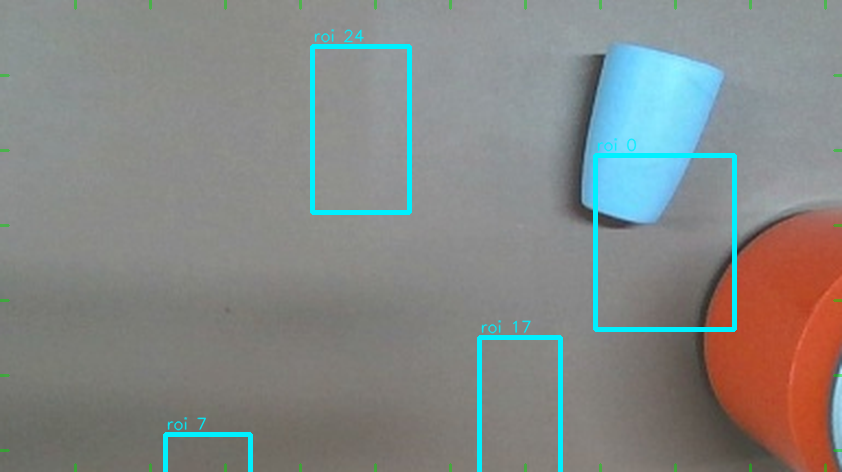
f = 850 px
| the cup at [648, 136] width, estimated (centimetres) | 7.1 |
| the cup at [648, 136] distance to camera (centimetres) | 54.0 |
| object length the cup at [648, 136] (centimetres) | 10.9 |
